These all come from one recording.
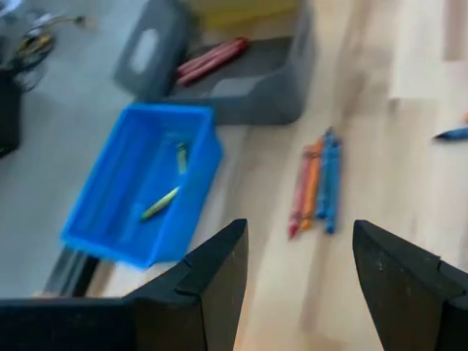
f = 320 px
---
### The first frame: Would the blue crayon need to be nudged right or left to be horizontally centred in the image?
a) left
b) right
a

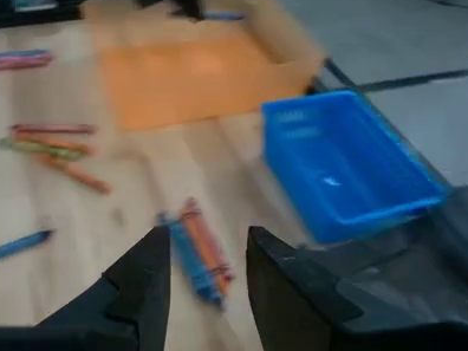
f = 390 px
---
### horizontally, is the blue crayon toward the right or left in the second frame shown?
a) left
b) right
a

